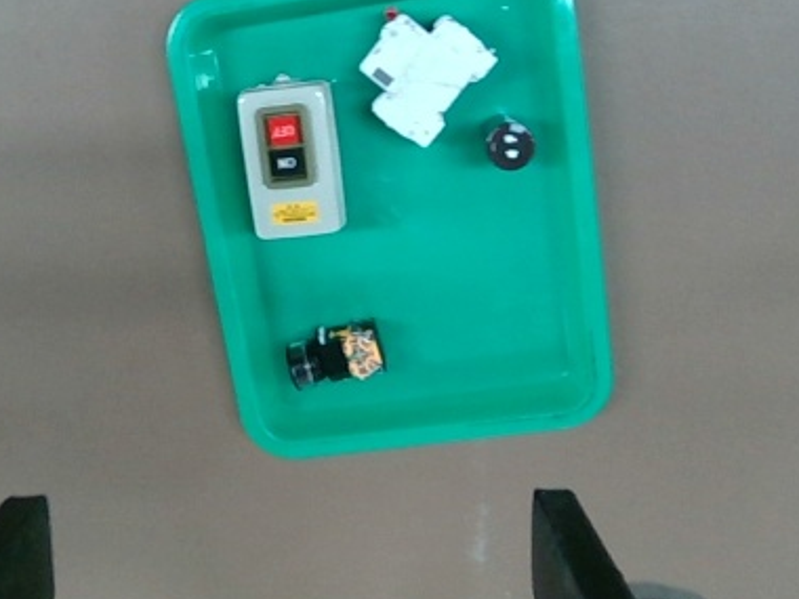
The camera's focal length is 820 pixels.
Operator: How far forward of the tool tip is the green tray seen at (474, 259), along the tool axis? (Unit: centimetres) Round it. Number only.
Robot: 41
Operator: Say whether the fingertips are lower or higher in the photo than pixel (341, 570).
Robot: higher
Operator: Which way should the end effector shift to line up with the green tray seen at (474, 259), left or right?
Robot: right
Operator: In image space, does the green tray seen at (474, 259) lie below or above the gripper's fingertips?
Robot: above
